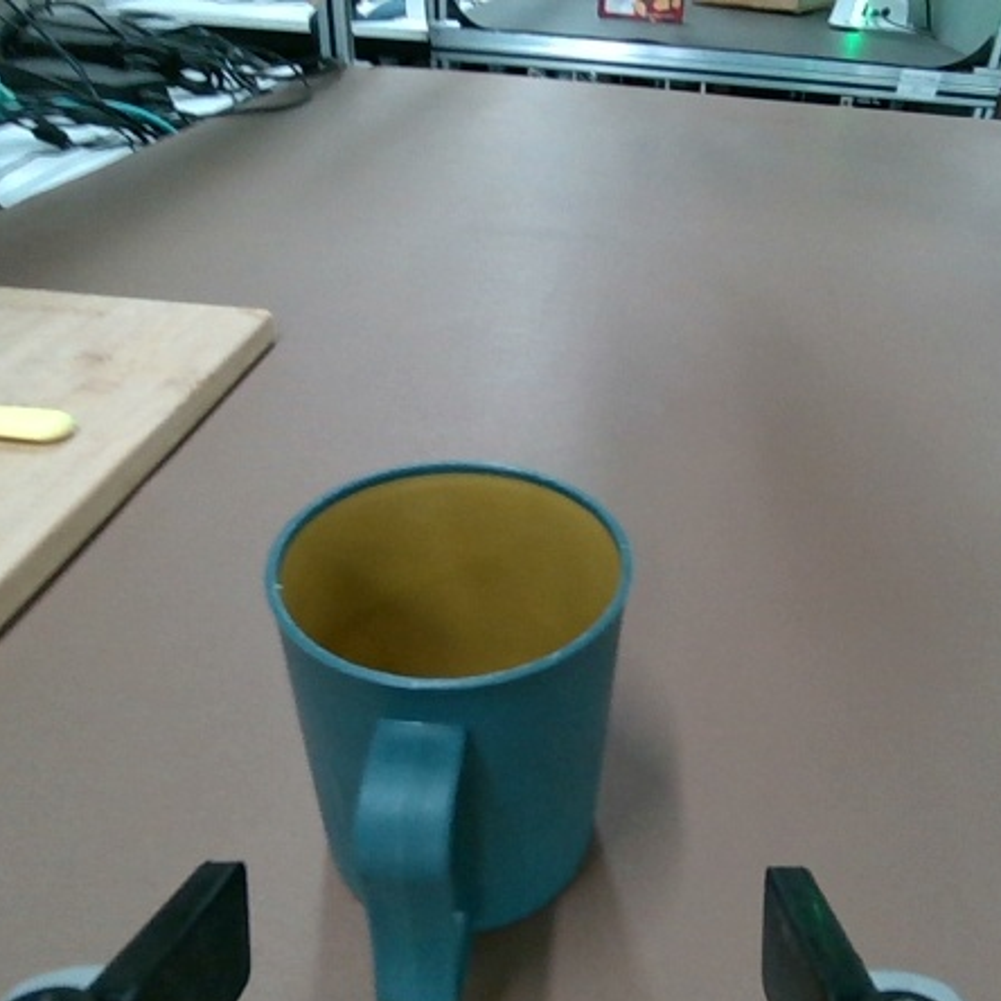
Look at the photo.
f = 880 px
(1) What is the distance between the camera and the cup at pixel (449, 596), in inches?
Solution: 9.5 inches
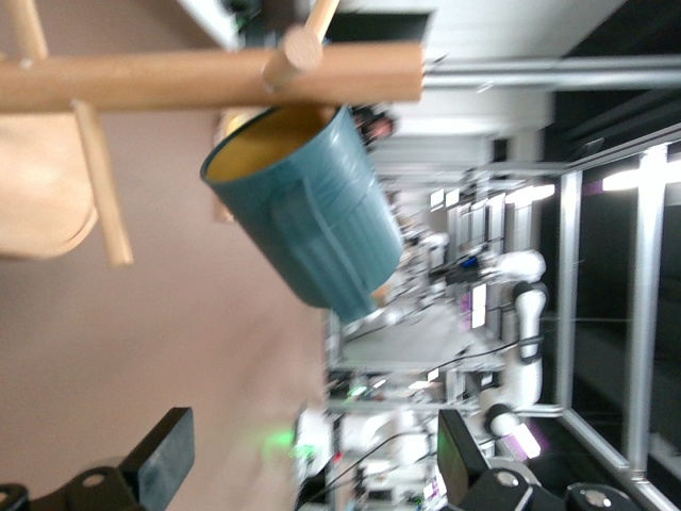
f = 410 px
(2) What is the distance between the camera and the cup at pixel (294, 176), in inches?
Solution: 7.2 inches
